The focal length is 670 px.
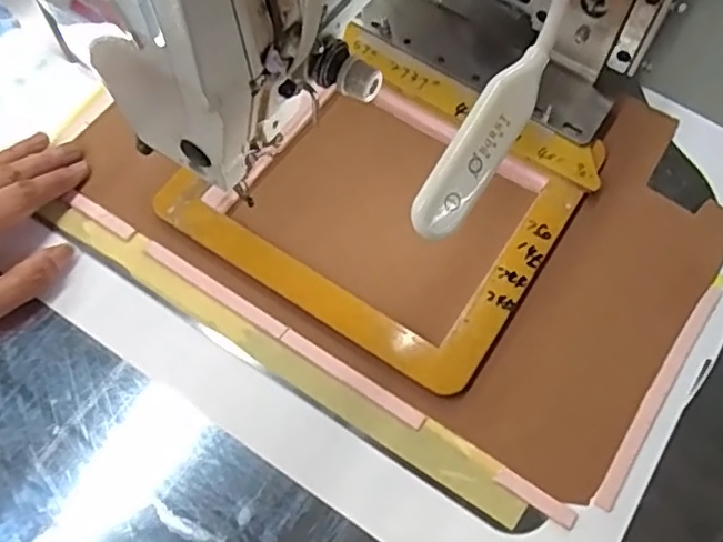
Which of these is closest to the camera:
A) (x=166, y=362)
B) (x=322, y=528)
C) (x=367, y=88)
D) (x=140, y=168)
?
(x=367, y=88)

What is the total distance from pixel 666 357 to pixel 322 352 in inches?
8.49

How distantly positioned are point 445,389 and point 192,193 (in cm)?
21.1

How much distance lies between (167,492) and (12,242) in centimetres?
18.5

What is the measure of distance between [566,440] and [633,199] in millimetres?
178

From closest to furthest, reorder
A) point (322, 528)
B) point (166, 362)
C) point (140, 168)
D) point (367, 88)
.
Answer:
point (367, 88) → point (322, 528) → point (166, 362) → point (140, 168)

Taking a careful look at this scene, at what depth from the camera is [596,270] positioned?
0.438 meters

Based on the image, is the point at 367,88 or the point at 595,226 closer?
the point at 367,88

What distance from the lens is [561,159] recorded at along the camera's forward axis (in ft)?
1.517

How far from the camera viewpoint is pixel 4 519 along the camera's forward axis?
378 millimetres

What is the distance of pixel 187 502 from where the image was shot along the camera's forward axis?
15.04 inches

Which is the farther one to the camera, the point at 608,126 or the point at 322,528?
the point at 608,126

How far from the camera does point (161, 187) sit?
1.496ft

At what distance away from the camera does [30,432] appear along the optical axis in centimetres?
39.8

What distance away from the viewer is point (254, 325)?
0.421 m

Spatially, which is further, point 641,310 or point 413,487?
point 641,310

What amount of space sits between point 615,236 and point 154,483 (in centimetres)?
32.8

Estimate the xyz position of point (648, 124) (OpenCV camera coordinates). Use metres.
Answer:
(0.211, -0.108, 0.486)

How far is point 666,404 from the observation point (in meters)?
0.401

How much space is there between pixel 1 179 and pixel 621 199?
0.405 metres

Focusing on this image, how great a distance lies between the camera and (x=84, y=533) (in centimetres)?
37.7

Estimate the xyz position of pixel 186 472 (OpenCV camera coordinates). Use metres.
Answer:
(-0.100, 0.115, 0.390)

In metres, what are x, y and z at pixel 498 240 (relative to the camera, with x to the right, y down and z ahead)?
(0.091, -0.020, 0.442)
